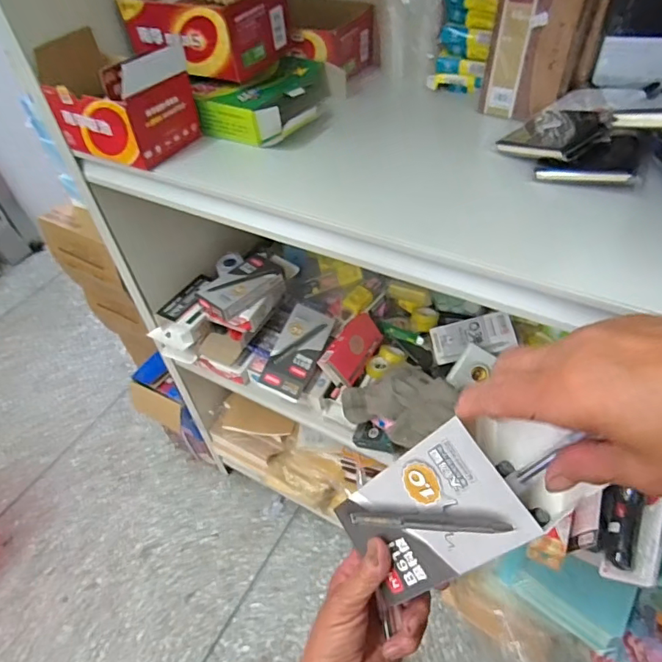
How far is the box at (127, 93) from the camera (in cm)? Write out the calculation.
Opposite edges: (45, 98), (194, 99)
Real span ≈ 20.5 cm
Apparent span = √((194 - 45)² + (99 - 98)²) = 149 px
Focal length ≈ 490 px
Depth = focal length × real span / apparent span = 490 × 20.5 / 149 = 67.4 cm
